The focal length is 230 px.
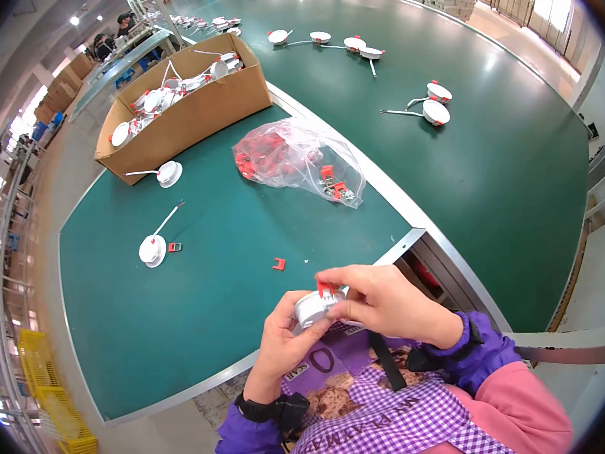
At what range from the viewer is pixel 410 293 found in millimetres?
202

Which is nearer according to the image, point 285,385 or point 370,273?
point 370,273

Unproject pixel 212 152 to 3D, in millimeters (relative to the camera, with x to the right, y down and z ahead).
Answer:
(-214, -179, 505)

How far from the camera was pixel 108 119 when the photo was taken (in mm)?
452

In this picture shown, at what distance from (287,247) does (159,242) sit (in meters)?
0.275

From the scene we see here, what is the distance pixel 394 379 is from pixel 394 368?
0.071ft

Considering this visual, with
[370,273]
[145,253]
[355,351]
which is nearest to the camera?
[370,273]

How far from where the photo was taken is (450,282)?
15.50 inches

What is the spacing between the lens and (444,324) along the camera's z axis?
0.665ft

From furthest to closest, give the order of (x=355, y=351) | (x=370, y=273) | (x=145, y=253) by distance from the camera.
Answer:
(x=145, y=253) → (x=355, y=351) → (x=370, y=273)

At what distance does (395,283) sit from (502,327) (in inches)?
13.28

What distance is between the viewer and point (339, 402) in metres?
0.281

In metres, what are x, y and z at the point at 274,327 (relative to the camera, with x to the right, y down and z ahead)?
(-0.032, 0.117, 0.252)

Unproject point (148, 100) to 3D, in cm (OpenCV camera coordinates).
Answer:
(-47.9, -39.5, 52.7)

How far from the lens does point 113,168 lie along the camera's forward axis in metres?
0.417

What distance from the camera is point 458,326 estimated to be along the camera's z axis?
0.211 m

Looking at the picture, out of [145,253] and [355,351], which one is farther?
[145,253]

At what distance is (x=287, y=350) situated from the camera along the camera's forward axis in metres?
0.244

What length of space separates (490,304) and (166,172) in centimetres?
75.0

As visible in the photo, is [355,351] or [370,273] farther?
[355,351]

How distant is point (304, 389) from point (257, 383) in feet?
0.511

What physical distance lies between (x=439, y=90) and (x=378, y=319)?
587mm

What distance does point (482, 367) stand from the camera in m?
0.196
